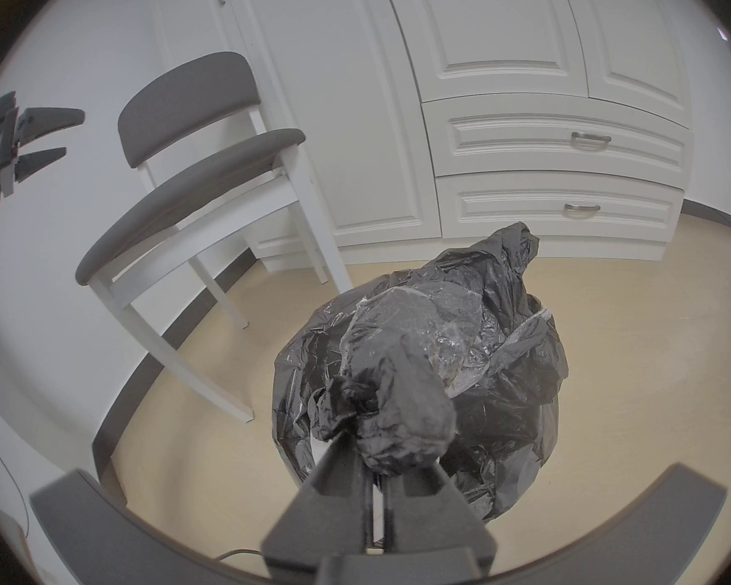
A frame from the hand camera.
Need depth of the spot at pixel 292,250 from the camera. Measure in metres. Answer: About 0.840m
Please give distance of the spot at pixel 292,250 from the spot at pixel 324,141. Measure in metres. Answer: About 0.438m
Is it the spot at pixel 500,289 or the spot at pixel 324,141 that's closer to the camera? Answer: The spot at pixel 500,289
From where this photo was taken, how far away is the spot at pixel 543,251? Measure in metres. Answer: About 0.528m
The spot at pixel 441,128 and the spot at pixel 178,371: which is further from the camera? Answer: The spot at pixel 441,128
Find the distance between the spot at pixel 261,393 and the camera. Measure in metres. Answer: About 0.473m
